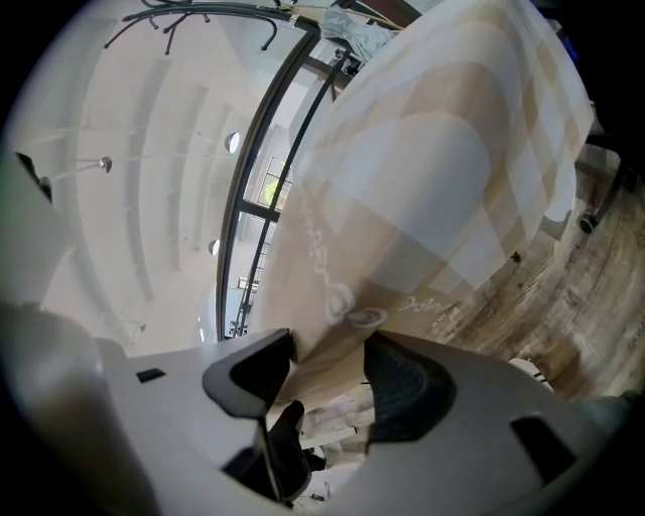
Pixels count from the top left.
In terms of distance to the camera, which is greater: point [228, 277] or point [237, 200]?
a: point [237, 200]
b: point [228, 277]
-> b: point [228, 277]
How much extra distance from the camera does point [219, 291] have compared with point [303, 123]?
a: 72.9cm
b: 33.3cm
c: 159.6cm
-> b: 33.3cm
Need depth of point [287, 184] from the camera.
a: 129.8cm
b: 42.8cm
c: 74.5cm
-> c: 74.5cm
